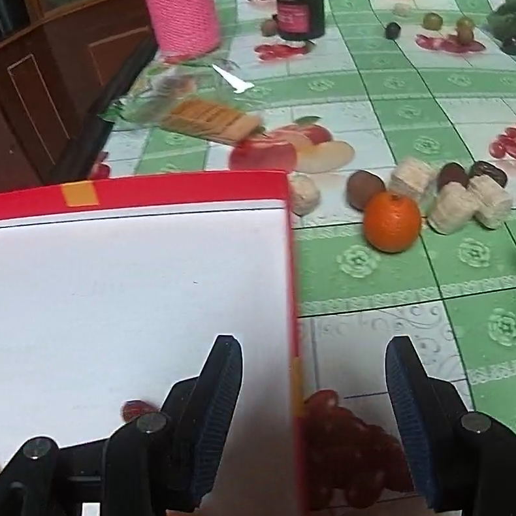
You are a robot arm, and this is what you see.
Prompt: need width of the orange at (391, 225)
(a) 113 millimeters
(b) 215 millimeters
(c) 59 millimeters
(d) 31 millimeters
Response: d

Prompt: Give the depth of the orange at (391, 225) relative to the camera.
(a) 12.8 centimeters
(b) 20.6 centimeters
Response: b

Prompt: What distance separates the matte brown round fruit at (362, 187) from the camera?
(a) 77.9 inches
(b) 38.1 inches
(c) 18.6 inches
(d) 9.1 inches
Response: d

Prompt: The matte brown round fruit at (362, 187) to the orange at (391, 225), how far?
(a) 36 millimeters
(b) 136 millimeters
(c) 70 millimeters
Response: a

